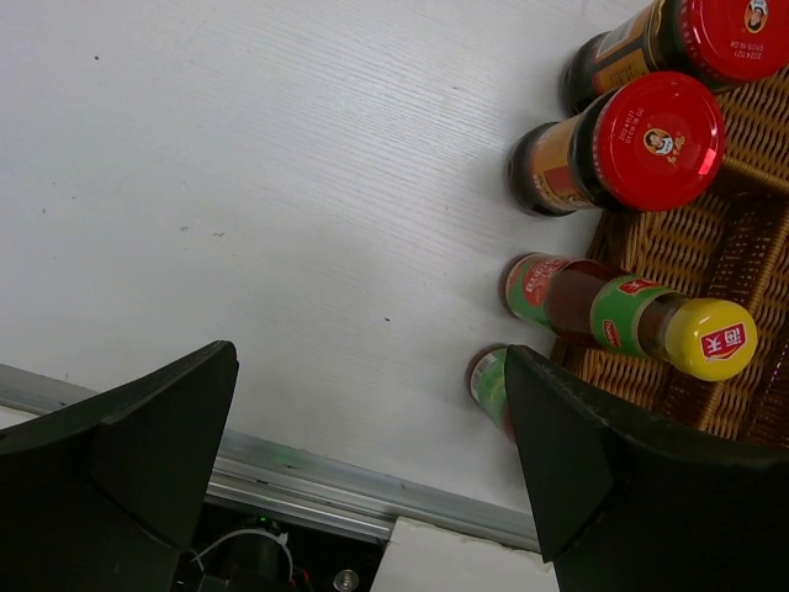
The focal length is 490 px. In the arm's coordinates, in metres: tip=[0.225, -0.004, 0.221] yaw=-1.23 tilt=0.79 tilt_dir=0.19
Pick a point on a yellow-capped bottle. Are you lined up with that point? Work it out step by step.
Yellow-capped bottle: at (596, 305)
Spot straight below the gripper: (337, 292)
Error right in the picture ≈ 0.126 m
Error up in the picture ≈ 0.004 m
Picture right, in the arm's axes = (cos(yaw), sin(yaw)) = (cos(-1.23), sin(-1.23)) = (0.334, -0.942)
Picture up, in the arm's axes = (-sin(yaw), cos(yaw)) = (0.942, 0.334)
Move = error right * picture right + error up * picture up = 0.126 * (0.334, -0.942) + 0.004 * (0.942, 0.334) = (0.046, -0.117) m
Target = tip + move = (0.225, -0.004) + (0.046, -0.117) = (0.271, -0.121) m
Distance to move = sqrt(0.046^2 + (-0.117)^2) = 0.126 m
Lined up (within 0.02 m)? 0.126 >= 0.02, so no
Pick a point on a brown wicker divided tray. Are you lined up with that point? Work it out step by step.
Brown wicker divided tray: at (719, 247)
Spot straight below the gripper: (337, 292)
Error right in the picture ≈ 0.301 m
Error up in the picture ≈ 0.033 m
Picture right, in the arm's axes = (cos(yaw), sin(yaw)) = (cos(-1.23), sin(-1.23)) = (0.334, -0.942)
Picture up, in the arm's axes = (-sin(yaw), cos(yaw)) = (0.942, 0.334)
Move = error right * picture right + error up * picture up = 0.301 * (0.334, -0.942) + 0.033 * (0.942, 0.334) = (0.132, -0.273) m
Target = tip + move = (0.225, -0.004) + (0.132, -0.273) = (0.357, -0.277) m
Distance to move = sqrt(0.132^2 + (-0.273)^2) = 0.303 m
Lined up (within 0.02 m)? 0.303 >= 0.02, so no
